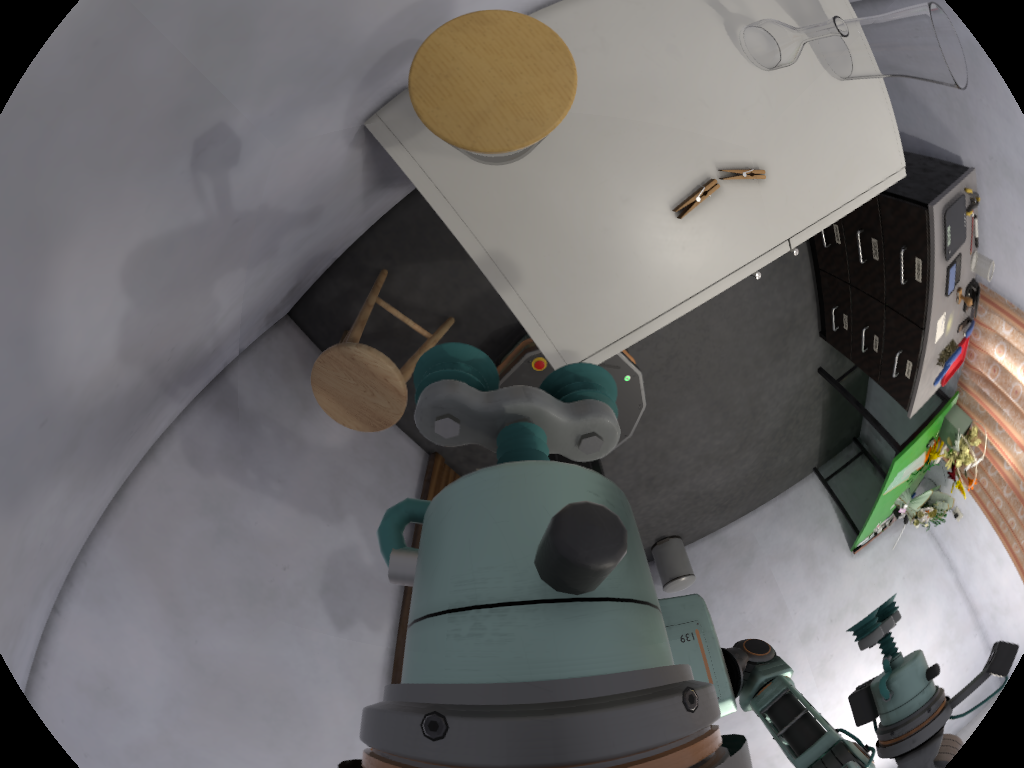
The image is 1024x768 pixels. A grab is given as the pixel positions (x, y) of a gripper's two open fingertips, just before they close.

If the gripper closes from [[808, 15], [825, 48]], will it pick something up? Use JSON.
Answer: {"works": true}

